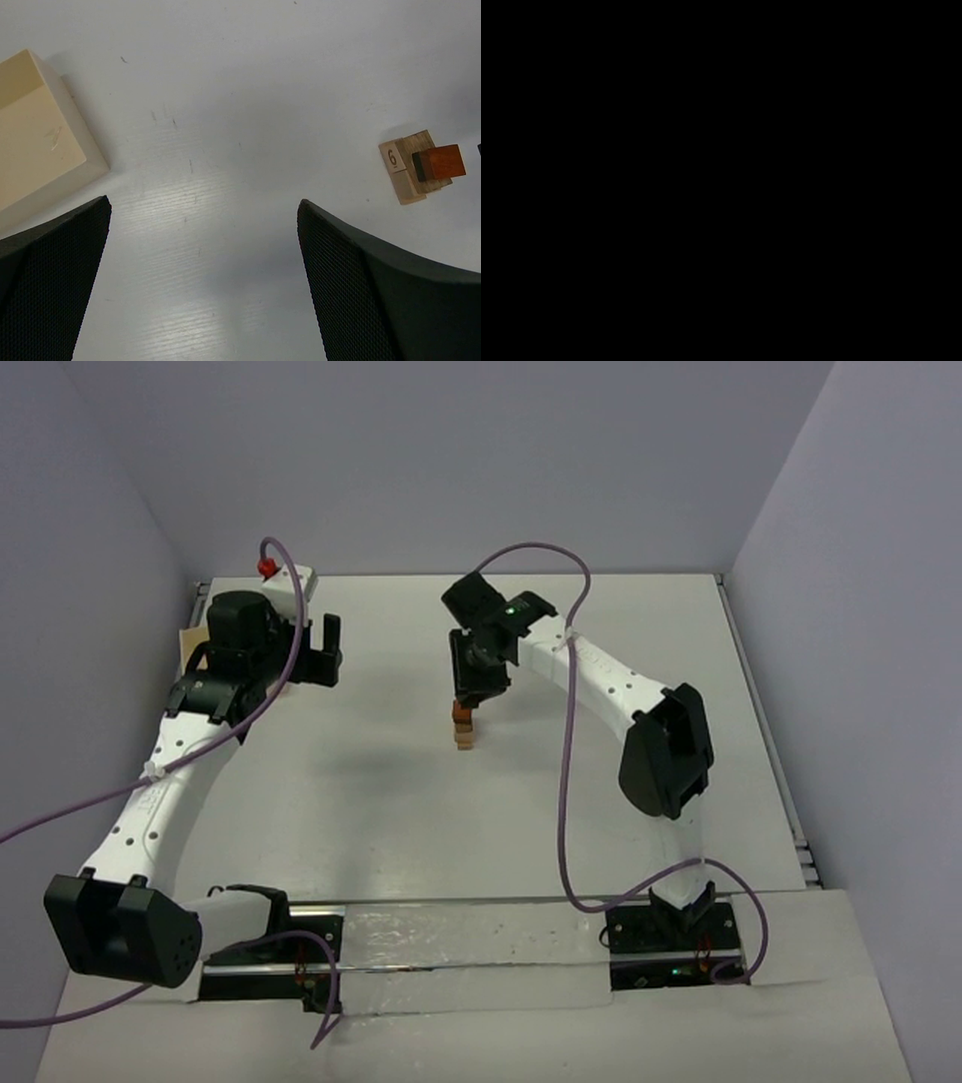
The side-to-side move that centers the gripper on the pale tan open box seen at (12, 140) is 25 cm to the left.
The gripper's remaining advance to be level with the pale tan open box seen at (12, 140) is 20 cm.
